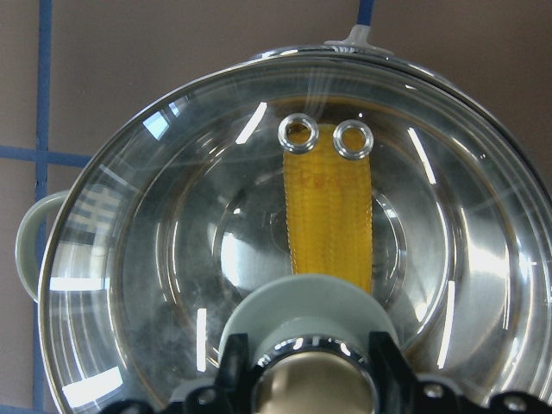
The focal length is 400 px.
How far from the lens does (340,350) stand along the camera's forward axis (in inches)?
5.29

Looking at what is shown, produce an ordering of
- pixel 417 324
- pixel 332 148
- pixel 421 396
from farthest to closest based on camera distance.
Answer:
pixel 417 324 > pixel 332 148 > pixel 421 396

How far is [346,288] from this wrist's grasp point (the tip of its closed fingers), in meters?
0.030

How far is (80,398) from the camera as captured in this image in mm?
187

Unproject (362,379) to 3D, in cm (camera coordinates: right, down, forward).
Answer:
(2.7, 5.8, 13.0)

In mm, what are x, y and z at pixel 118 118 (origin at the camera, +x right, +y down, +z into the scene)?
(-127, -67, 311)

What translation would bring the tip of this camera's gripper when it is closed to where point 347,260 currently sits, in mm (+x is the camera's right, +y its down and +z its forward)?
(26, -29, 66)

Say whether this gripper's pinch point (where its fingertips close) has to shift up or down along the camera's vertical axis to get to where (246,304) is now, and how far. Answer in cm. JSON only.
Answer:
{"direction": "up", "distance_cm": 2.1}

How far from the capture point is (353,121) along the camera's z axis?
0.209 meters

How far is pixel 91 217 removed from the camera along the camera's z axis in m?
0.195

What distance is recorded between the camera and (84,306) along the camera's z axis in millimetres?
201

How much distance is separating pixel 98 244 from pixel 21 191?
0.173 m

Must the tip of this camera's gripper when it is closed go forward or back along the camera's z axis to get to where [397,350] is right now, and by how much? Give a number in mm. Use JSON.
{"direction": "back", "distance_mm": 22}

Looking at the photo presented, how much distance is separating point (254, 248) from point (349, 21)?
18.0cm

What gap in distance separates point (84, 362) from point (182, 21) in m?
0.238

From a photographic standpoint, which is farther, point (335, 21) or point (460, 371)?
point (335, 21)

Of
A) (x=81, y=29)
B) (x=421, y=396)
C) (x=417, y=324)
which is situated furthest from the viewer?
(x=81, y=29)

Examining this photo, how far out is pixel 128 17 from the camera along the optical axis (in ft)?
0.979

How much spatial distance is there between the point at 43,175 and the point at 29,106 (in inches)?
2.17

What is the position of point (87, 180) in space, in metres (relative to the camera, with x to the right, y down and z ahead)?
(-0.088, -0.011, 0.181)

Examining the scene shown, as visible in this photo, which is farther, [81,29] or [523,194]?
[81,29]

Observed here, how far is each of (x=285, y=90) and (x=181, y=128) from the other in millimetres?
55

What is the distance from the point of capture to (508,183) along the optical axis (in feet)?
0.590

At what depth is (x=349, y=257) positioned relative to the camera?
0.226 m

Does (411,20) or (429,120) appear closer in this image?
(429,120)

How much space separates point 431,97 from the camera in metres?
0.172

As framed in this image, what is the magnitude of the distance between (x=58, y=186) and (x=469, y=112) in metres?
0.305
